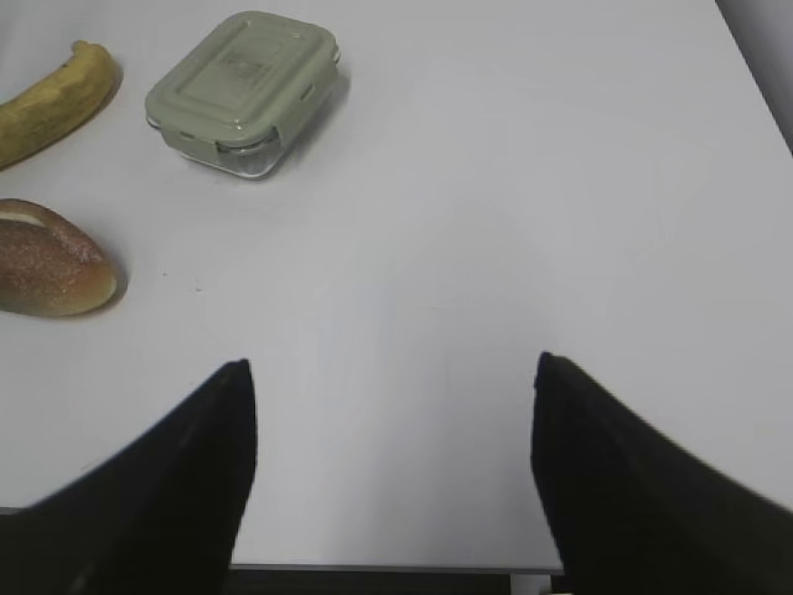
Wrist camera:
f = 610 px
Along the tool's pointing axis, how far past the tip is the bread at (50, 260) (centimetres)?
Approx. 23.7 cm.
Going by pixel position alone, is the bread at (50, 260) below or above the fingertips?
In the frame, the bread at (50, 260) is above the fingertips.
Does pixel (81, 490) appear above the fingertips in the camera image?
No.
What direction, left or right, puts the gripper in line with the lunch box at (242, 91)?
Left for the lunch box at (242, 91).
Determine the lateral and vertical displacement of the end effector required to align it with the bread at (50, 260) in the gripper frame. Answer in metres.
Move the gripper 0.198 m to the left and 0.069 m down.
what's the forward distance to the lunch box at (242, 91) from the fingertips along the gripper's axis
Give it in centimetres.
Approx. 35.2 cm.
